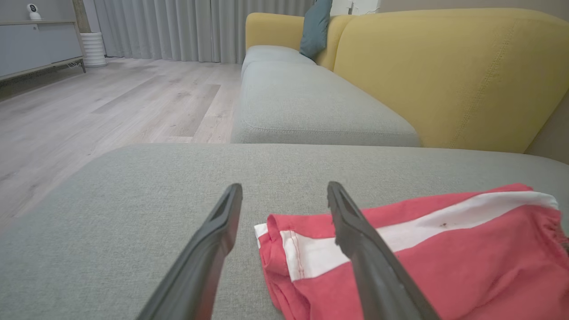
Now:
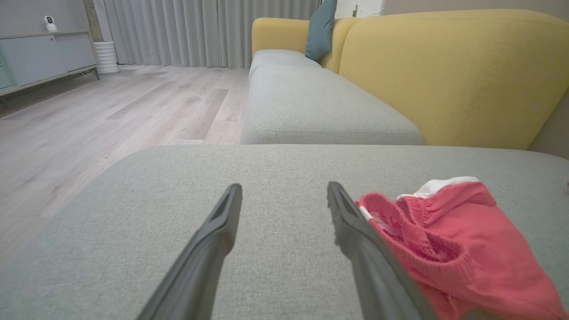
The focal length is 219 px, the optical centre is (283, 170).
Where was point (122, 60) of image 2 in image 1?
[110, 52]
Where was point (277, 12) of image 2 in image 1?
[271, 8]
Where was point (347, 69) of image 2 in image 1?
[343, 67]
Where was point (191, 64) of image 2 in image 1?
[182, 58]
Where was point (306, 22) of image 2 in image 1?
[301, 18]
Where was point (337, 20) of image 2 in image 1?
[332, 17]
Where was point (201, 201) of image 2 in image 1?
[180, 209]
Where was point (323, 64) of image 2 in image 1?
[318, 61]
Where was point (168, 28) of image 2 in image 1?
[159, 20]
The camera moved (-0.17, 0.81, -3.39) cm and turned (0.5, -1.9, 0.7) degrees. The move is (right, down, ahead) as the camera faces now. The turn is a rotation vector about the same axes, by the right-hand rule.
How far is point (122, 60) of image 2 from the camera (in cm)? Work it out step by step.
Same point in image 1: (110, 52)
Lens distortion: too large to triangulate
Depth by eye ≈ 324.0 cm
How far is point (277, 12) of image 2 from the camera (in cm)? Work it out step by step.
Same point in image 1: (271, 8)
Lens distortion: small
Without the rotation = (271, 8) rotated by (-0.5, 1.9, -0.7) degrees = (276, 11)
Disparity in x = 276 - 277 = -1 px, too small to triangulate
Depth by eye ≈ 312.8 cm
